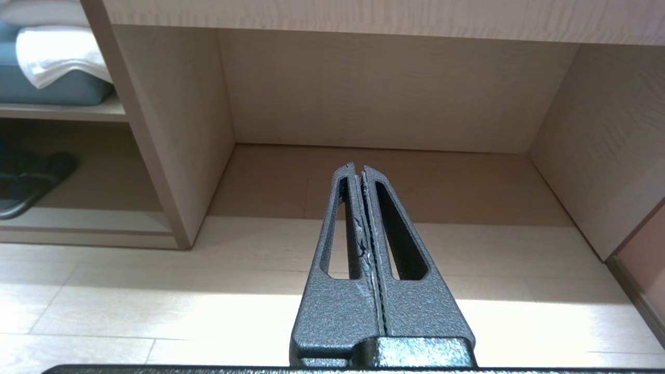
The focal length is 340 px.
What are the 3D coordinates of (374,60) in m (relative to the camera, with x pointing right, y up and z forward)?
(0.132, 0.416, 1.103)

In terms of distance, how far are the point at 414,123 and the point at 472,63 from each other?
27.4 centimetres

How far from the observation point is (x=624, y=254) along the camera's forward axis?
888 millimetres

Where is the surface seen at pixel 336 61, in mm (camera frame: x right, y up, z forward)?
(8, 414, 1108)

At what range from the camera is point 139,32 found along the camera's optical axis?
2.069ft

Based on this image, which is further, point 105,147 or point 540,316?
point 105,147

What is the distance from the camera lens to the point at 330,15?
1.774 feet

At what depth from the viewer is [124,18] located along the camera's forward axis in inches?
21.54

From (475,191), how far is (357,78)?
1.836 ft

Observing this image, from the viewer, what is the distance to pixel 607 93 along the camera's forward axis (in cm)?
94.9

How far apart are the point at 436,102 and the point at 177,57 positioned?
0.831 metres

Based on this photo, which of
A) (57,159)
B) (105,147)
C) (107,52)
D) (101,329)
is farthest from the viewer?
(105,147)

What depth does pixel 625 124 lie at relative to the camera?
0.883m

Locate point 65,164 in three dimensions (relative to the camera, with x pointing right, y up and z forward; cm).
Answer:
(-84.1, 7.2, 104.4)

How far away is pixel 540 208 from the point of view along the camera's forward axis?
1.106 metres

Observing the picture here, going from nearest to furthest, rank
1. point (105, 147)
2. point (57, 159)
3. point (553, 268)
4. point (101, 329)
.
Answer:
point (101, 329)
point (553, 268)
point (57, 159)
point (105, 147)

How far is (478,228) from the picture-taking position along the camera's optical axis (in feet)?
3.389

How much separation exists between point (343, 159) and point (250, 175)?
340 millimetres

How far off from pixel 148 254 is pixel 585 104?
1.361 m

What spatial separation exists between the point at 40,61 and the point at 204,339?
64.6 centimetres

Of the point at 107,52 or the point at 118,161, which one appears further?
the point at 118,161

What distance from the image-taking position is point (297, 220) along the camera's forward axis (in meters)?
1.038

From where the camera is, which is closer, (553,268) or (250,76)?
(553,268)
